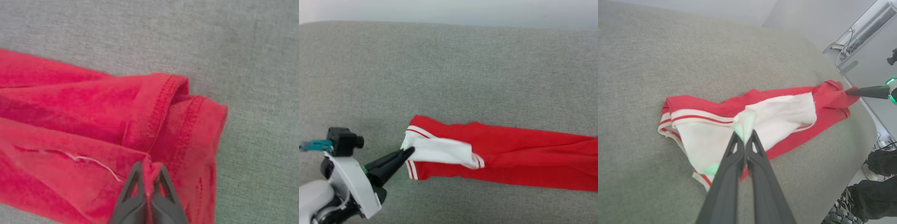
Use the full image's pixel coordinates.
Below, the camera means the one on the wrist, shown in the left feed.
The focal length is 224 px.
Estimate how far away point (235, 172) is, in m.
0.142
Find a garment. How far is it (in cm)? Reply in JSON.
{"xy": [14, 133], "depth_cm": 14.0}
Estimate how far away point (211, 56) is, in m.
0.150
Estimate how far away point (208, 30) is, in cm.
15.2
